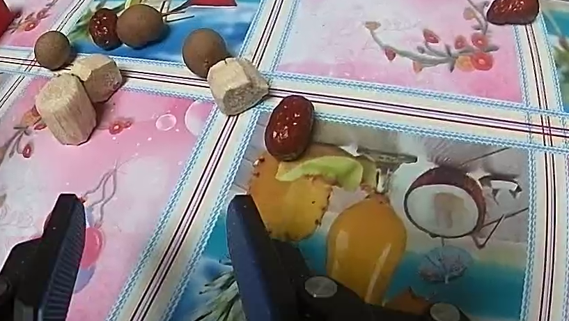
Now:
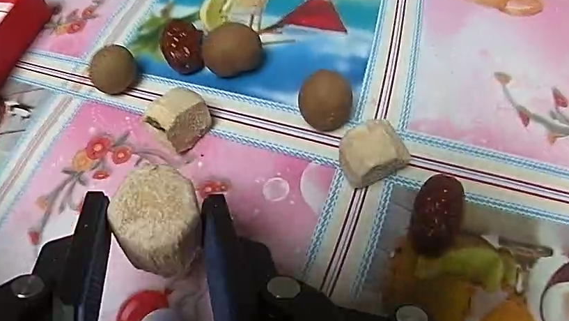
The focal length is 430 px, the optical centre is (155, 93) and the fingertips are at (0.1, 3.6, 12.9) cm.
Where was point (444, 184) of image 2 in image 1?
[294, 104]
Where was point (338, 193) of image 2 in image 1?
[214, 121]
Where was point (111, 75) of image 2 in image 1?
[49, 52]
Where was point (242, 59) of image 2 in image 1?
[147, 31]
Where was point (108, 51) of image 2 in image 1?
[47, 35]
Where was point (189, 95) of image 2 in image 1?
[104, 59]
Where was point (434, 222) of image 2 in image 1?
[283, 133]
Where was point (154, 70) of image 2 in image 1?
[86, 50]
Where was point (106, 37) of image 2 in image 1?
[53, 30]
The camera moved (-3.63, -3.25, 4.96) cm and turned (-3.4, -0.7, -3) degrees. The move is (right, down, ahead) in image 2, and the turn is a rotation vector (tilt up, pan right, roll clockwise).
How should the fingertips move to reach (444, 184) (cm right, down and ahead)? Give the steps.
Match in image 1: (294, 104)
Lens distortion: too large to triangulate
Depth by eye ≈ 11.1 cm
Right of the camera ≈ 9.1 cm
Down from the camera ≈ 2.9 cm
From the fingertips = (right, down, depth) - fingertips = (9.1, 2.9, 11.1) - (0.1, 3.6, 12.9) = (9.0, -0.7, -1.8) cm
Between the fingers? no
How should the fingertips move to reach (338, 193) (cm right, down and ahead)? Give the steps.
Match in image 1: (214, 121)
Lens distortion: too large to triangulate
Depth by eye ≈ 13.8 cm
Right of the camera ≈ 6.4 cm
Down from the camera ≈ 3.5 cm
From the fingertips = (right, down, depth) - fingertips = (6.4, 3.5, 13.8) - (0.1, 3.6, 12.9) = (6.3, -0.1, 0.9) cm
Between the fingers? no
